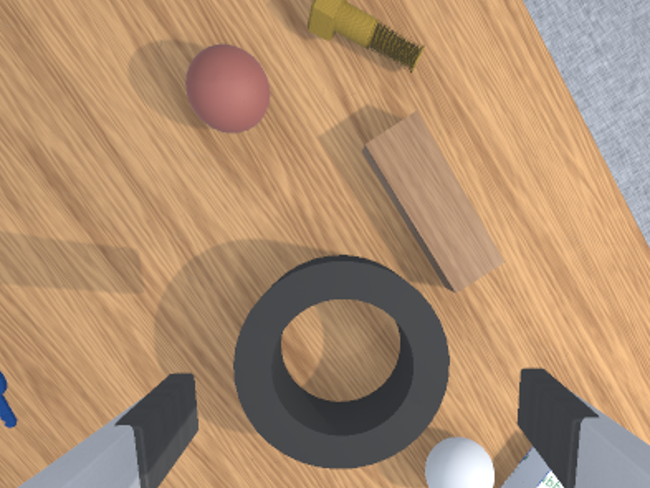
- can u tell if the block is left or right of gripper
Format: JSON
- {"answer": "right"}
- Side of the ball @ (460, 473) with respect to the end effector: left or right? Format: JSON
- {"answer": "right"}
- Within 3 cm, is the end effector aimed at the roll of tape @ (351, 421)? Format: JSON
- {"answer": false}
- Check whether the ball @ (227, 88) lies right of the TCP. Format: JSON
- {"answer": false}
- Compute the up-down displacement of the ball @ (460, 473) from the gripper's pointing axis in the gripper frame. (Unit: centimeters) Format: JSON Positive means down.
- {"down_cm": 9.4}
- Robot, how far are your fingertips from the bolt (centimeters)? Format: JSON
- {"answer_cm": 20.1}
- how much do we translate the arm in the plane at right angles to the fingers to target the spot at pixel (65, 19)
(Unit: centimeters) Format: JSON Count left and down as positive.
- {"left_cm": 16.0, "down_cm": -16.1}
